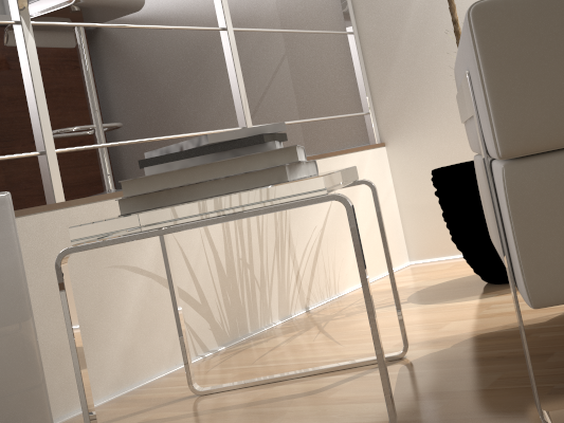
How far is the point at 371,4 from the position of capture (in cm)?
330

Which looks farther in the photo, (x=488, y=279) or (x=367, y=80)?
(x=367, y=80)

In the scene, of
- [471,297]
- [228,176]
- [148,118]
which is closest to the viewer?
[228,176]

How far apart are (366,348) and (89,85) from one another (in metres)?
1.77

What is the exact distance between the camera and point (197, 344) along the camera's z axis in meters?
2.40

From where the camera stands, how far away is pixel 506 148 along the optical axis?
1.12 m

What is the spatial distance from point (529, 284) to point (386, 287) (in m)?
1.81

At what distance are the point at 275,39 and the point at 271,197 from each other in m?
2.26

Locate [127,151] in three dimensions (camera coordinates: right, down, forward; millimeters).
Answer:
(-668, -264, 4066)

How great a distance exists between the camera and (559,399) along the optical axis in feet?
4.60

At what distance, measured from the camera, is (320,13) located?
342cm

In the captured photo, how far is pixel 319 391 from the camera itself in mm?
1781

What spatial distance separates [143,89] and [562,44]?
3.03 m

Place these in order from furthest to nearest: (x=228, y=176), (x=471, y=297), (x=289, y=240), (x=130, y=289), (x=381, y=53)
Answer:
(x=381, y=53), (x=289, y=240), (x=471, y=297), (x=130, y=289), (x=228, y=176)

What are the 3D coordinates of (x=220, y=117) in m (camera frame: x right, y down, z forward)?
(-0.25, -0.38, 3.75)

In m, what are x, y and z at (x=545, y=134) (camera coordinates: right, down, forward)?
(0.32, -0.09, 1.11)

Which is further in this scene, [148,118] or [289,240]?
[148,118]

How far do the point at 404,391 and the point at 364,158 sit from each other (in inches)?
65.0

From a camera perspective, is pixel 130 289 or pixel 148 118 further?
pixel 148 118

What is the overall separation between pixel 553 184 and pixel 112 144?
139 centimetres

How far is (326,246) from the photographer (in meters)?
2.94

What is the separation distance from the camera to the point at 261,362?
7.16ft

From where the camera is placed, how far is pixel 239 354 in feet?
7.67
